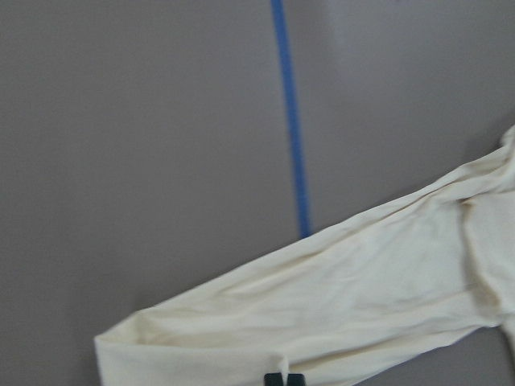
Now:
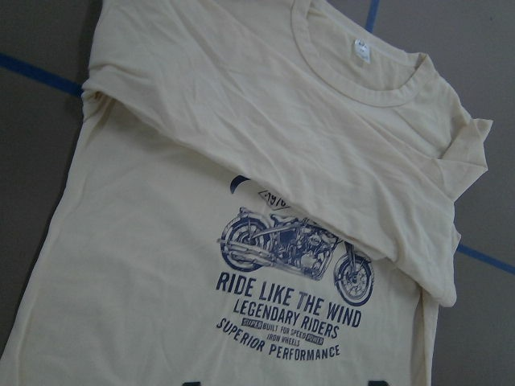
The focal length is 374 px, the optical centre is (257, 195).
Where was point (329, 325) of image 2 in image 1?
out of view
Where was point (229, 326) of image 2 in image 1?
out of view
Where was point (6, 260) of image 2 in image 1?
out of view
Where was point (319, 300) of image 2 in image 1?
out of view
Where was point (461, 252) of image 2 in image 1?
hidden
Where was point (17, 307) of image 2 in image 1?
out of view
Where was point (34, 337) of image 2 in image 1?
out of view
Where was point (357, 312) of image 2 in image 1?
out of view
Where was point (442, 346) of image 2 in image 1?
out of view
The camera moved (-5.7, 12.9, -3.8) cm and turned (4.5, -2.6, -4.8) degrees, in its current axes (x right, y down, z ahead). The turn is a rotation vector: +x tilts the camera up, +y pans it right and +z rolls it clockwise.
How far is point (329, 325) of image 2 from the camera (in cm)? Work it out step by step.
Match in image 1: out of view, so can't triangulate
Depth ≈ 36.1 cm
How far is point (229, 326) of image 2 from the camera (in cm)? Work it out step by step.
Match in image 1: out of view, so can't triangulate
Depth ≈ 31.8 cm
